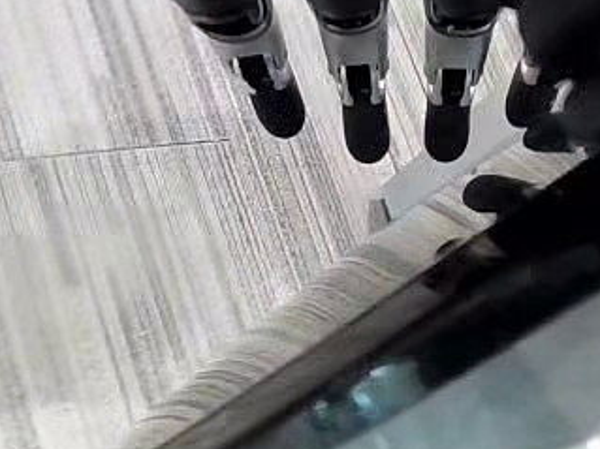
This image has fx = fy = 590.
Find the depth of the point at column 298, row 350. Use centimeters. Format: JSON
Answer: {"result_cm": 14.6}
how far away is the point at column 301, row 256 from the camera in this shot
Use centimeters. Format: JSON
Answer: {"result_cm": 59.7}
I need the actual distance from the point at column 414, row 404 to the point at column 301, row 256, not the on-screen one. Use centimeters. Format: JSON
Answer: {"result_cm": 47.3}
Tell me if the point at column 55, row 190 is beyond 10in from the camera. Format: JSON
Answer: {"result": true}
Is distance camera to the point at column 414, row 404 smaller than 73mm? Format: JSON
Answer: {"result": false}
